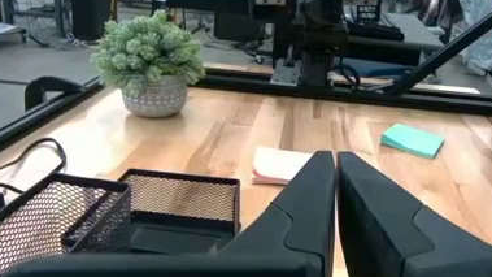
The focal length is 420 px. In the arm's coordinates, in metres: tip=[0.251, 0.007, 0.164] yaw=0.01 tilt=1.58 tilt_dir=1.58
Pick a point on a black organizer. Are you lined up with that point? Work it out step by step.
Black organizer: at (184, 203)
Spot straight below the gripper: below the picture
Error right in the picture: about -0.097 m
Error up in the picture: about 0.234 m
Picture right, in the arm's axes = (cos(yaw), sin(yaw)) = (cos(0.01), sin(0.01)) = (1.000, 0.010)
Picture up, in the arm's axes = (-sin(yaw), cos(yaw)) = (-0.010, 1.000)
Move = error right * picture right + error up * picture up = -0.097 * (1.000, 0.010) + 0.234 * (-0.010, 1.000) = (-0.099, 0.233) m
New position = tip + move = (0.251, 0.007) + (-0.099, 0.233) = (0.152, 0.240) m
Length of the move = sqrt((-0.099)^2 + 0.233^2) = 0.253 m
Lined up (within 0.02 m)? 0.253 >= 0.02, so no
